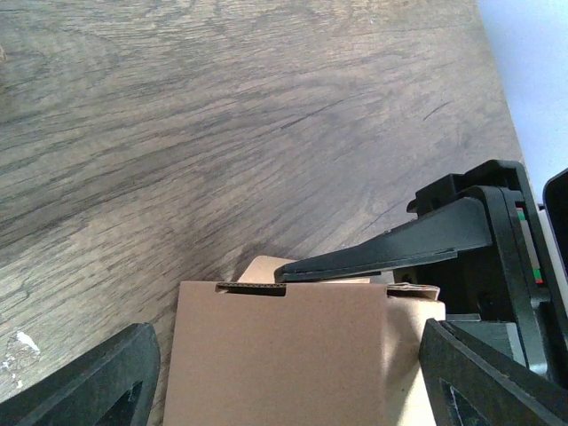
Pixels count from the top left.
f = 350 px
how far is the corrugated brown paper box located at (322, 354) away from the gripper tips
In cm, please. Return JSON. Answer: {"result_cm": 1.5}
